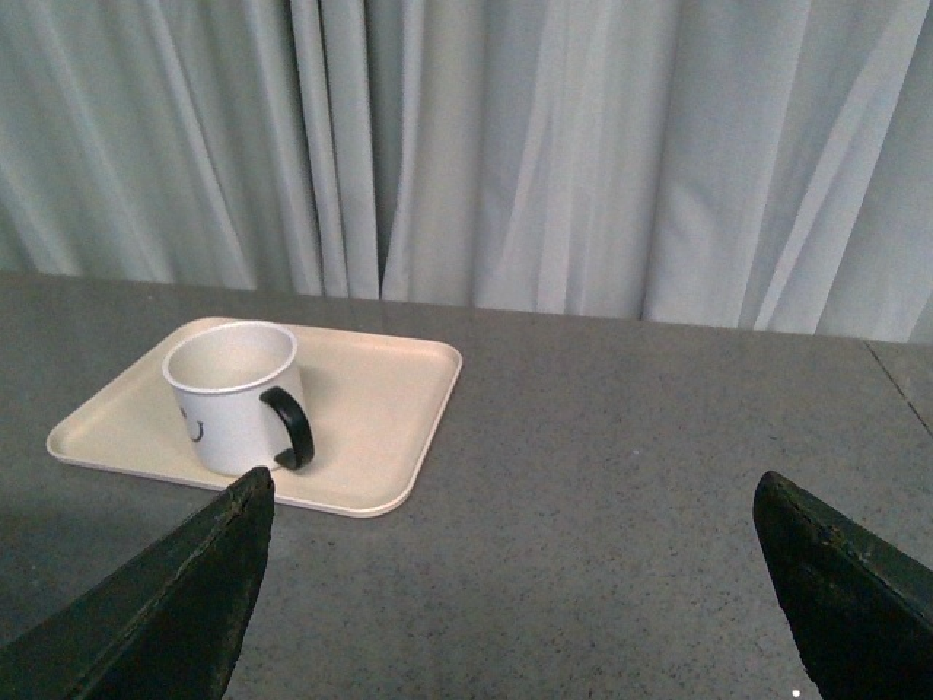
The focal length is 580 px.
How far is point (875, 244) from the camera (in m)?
0.54
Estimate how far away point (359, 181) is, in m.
0.61
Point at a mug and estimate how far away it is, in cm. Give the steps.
Location: (257, 411)
Edges: (180, 408), (303, 389)
Apparent span = sqrt((303 - 180)**2 + (408 - 389)**2) = 124 px
True span ~ 8.5 cm
Depth = focal length * true span / apparent span = 580 * 8.5 / 124 = 39.8 cm
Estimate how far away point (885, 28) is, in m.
0.43
